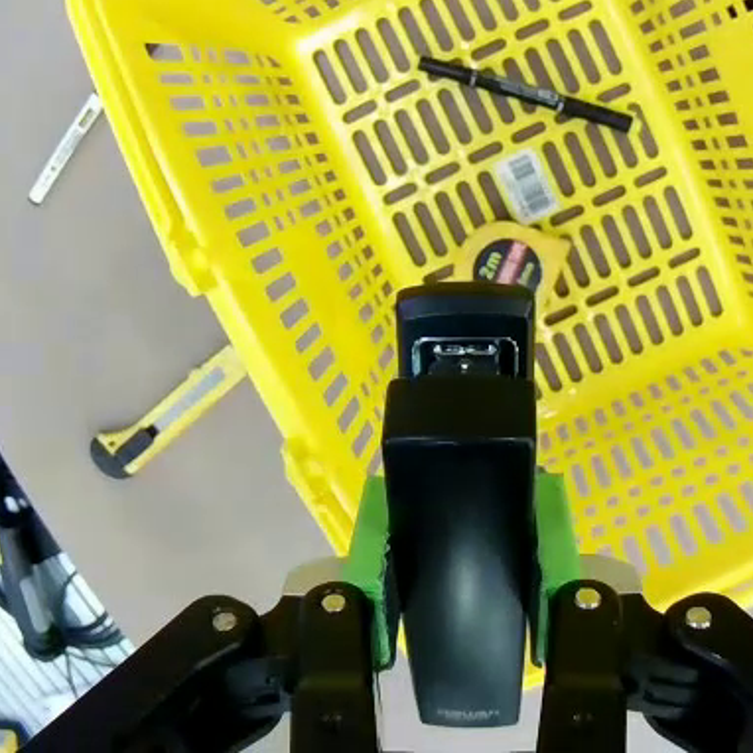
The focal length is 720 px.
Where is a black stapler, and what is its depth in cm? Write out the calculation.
Location: (460, 527)
Edges: (387, 506), (536, 502)
Apparent size = sqrt((536 - 387)^2 + (506 - 502)^2) = 149 px
Real size: about 2.5 cm
Depth = focal length * real size / apparent size = 720 * 2.5 / 149 = 12.1 cm
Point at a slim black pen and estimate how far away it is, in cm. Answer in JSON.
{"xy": [527, 91], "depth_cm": 38.8}
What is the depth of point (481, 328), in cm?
14.5
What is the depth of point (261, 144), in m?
0.32
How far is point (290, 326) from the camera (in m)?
0.28
